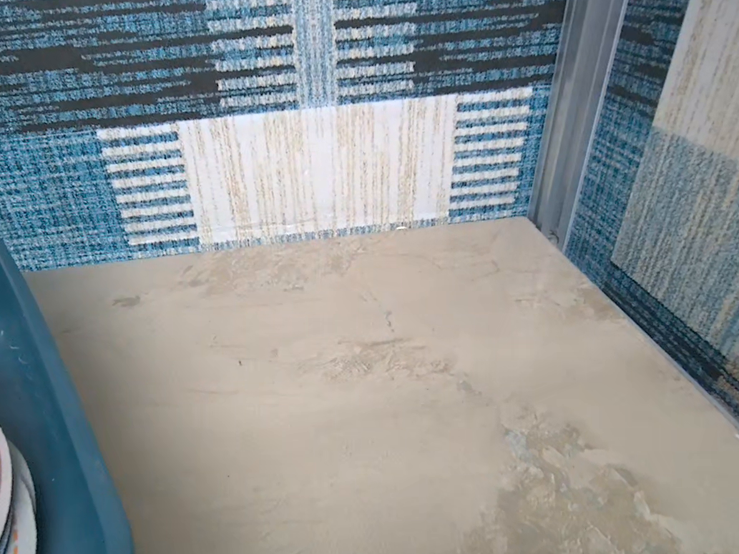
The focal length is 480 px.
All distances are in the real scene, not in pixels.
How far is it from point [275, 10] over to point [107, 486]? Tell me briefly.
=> They're about 37.3 cm apart.
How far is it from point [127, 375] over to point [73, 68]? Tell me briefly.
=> They're about 25.4 cm apart.
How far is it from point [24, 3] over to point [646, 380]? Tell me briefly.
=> They're about 51.0 cm apart.
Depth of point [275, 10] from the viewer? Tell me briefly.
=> The depth is 41.3 cm.
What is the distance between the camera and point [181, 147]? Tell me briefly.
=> 44.1 cm.
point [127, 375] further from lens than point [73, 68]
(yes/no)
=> no
